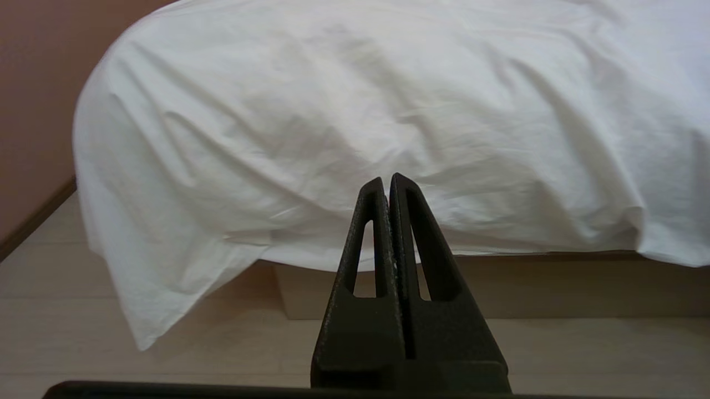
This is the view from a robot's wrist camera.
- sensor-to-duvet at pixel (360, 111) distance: 44.0 cm.
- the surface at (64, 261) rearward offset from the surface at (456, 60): 60.0 cm.
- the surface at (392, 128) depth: 44.5 cm.
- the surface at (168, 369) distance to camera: 79.2 cm.
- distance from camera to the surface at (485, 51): 43.0 cm.
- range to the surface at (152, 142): 43.9 cm.
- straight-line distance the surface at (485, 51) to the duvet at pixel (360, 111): 16.5 cm.
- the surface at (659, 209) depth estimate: 45.6 cm.
